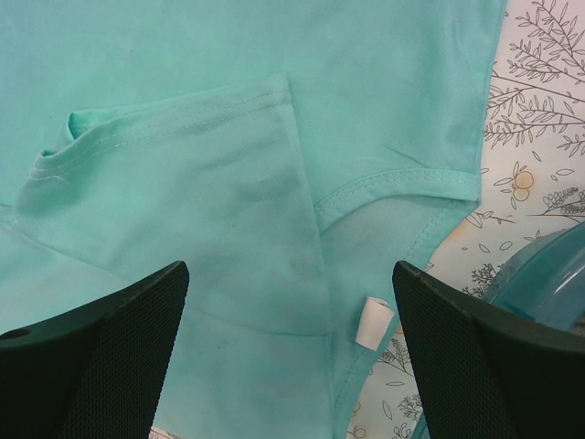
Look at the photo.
**Question:** If a robot asked for the rightmost of the folded sleeve at (201,183) and the white tag at (373,322) picked the folded sleeve at (201,183), did it make a mistake?
a: yes b: no
**Answer:** a

**Question:** For a person standing opposite the camera and facing it, which side of the folded sleeve at (201,183) is the white tag at (373,322) on from their point of view, left or right?
a: right b: left
**Answer:** b

